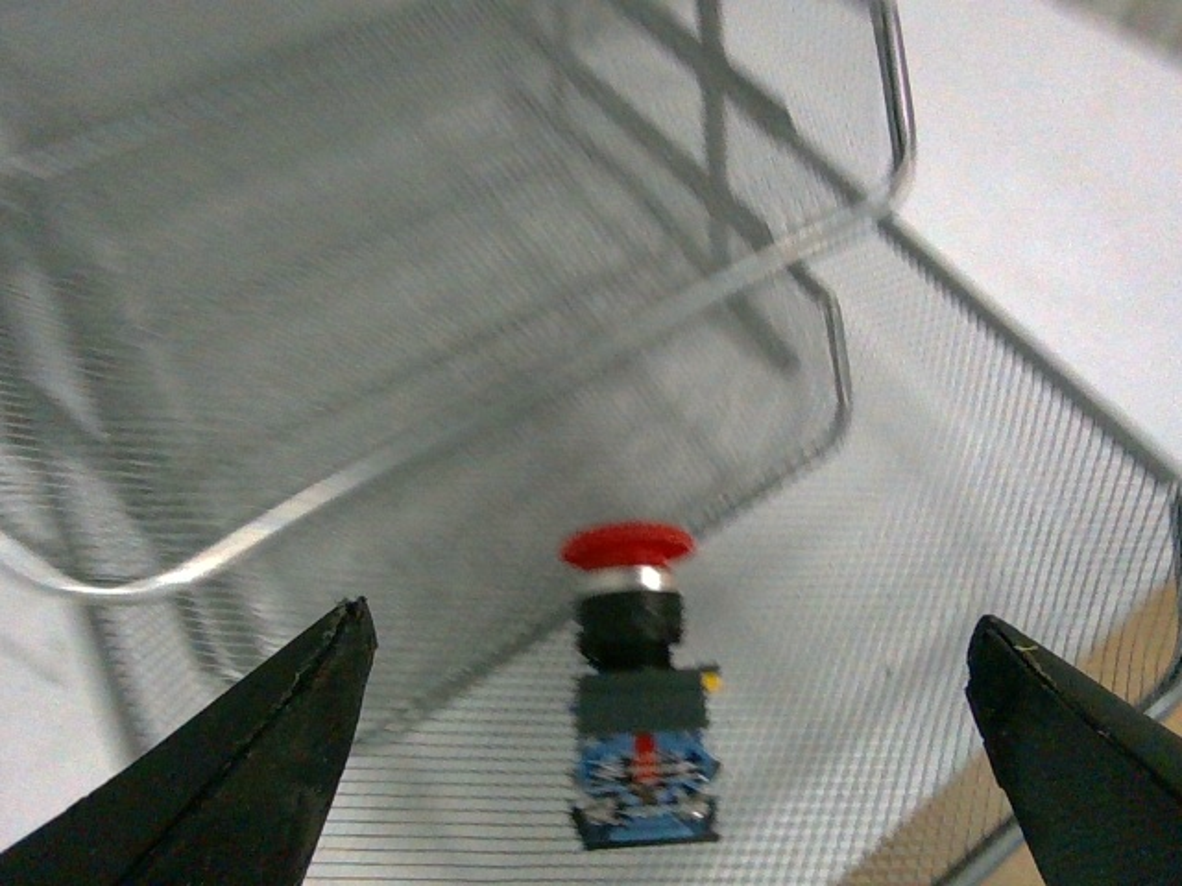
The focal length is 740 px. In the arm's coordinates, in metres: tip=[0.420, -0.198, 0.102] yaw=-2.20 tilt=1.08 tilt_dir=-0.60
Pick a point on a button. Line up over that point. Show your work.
Button: pixel (638, 709)
Spot straight below the gripper: (639, 733)
Gap right in the image: about 0.000 m
Gap up in the image: about 0.005 m
Image right, in the arm's axes = (cos(yaw), sin(yaw)) = (cos(-2.20), sin(-2.20)) = (-0.589, -0.808)
Image up, in the arm's axes = (-sin(yaw), cos(yaw)) = (0.808, -0.589)
Move = gap right * image right + gap up * image up = 0.000 * (-0.589, -0.808) + 0.005 * (0.808, -0.589) = (0.004, -0.003) m
Target = tip + move = (0.420, -0.198) + (0.004, -0.003) = (0.424, -0.201) m
Distance to move = sqrt(0.004^2 + (-0.003)^2) = 0.005 m
Lined up before the move (within 0.02 m)? 0.005 < 0.02, so yes
